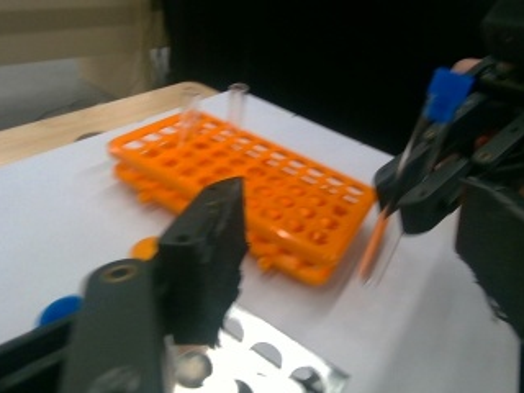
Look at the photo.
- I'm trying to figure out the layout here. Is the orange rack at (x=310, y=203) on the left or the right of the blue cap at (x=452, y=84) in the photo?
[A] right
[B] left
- B
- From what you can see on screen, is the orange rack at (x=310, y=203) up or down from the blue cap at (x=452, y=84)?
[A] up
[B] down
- B
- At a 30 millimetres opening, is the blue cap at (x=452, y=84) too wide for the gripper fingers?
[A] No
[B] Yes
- A
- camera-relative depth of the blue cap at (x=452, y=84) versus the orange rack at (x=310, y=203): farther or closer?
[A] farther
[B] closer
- B
